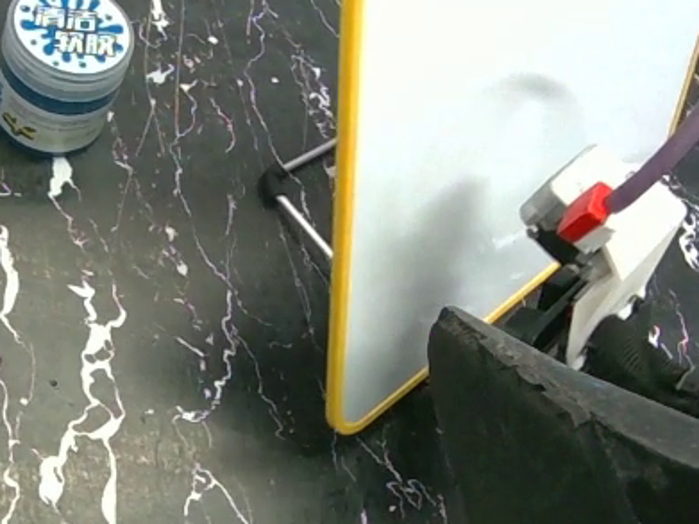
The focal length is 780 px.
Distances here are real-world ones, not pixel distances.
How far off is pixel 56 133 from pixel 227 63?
14.8 centimetres

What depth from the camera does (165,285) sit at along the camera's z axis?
0.40 metres

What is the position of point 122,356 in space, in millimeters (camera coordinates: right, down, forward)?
(-113, 47, 373)

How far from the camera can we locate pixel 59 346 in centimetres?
36.0

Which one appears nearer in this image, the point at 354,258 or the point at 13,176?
the point at 354,258

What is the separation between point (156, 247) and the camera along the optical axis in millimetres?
410

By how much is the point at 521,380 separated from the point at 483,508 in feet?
0.09

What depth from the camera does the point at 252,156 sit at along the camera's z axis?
18.54 inches

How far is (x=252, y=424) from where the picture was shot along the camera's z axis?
394 millimetres

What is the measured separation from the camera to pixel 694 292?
2.026 ft

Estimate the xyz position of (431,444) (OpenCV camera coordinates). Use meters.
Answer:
(0.042, 0.100, 0.443)

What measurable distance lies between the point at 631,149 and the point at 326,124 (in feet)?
0.62

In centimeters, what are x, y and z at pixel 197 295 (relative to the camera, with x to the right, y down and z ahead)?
(-8.2, 1.8, 41.0)

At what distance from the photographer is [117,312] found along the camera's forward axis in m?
0.38

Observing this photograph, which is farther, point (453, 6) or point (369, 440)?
point (369, 440)

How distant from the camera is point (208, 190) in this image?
442 mm

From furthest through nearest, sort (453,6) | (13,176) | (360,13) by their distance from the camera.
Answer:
(13,176)
(453,6)
(360,13)

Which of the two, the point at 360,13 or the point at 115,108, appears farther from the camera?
the point at 115,108

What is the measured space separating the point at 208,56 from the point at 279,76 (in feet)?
0.17

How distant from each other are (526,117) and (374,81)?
0.428ft

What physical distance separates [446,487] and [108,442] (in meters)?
0.19

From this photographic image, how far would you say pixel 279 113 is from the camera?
49.7 centimetres

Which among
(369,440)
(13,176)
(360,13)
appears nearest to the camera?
(360,13)
